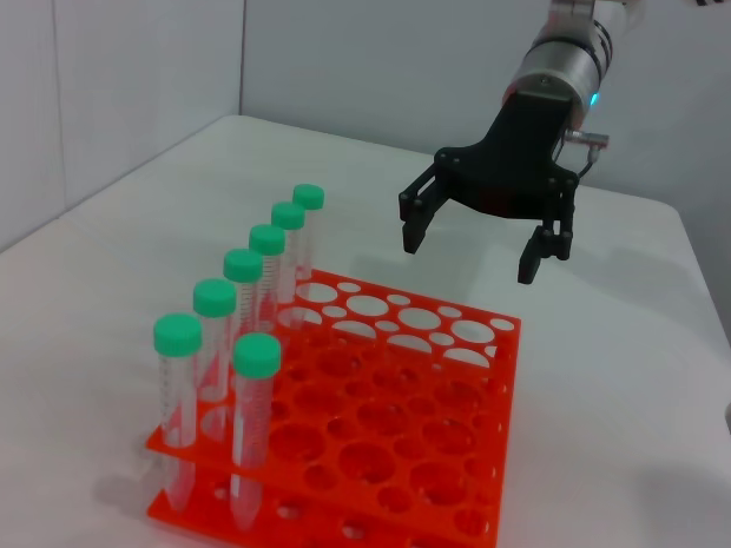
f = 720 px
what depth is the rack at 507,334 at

484 mm

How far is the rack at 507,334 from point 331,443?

177 mm

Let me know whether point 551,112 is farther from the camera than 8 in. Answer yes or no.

Yes

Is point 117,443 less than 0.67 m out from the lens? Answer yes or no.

Yes

